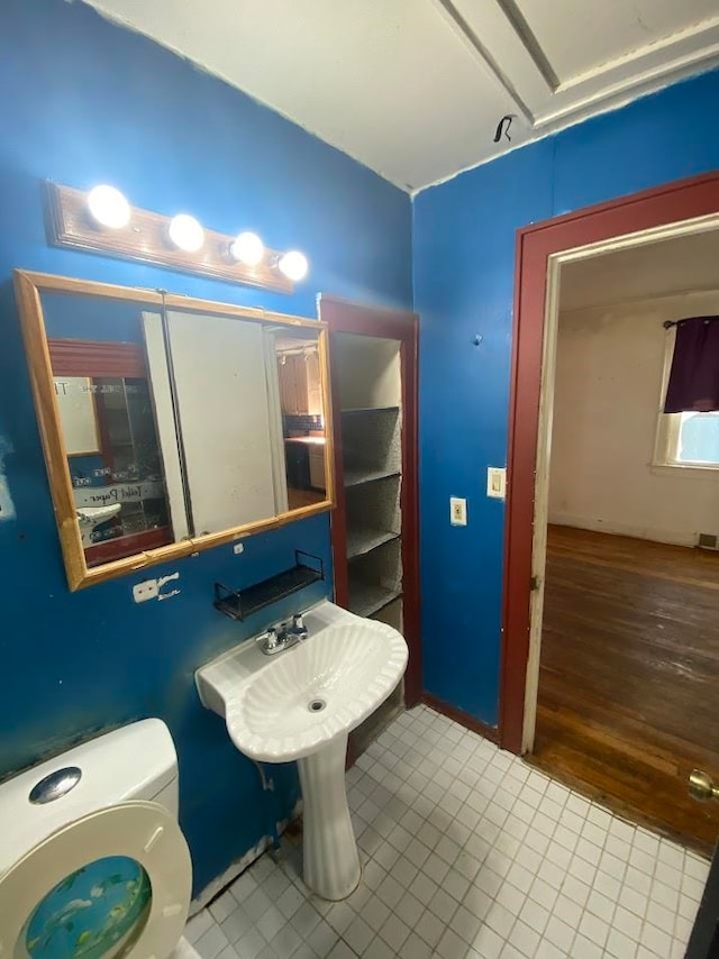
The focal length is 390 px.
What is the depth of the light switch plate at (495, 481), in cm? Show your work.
Edges: (496, 467), (496, 499)
True size ≈ 12.6 cm
Apparent size = 499 − 467 = 32 px
Depth = focal length × true size ÷ apparent size = 390 × 12.6 ÷ 32 = 153.6 cm
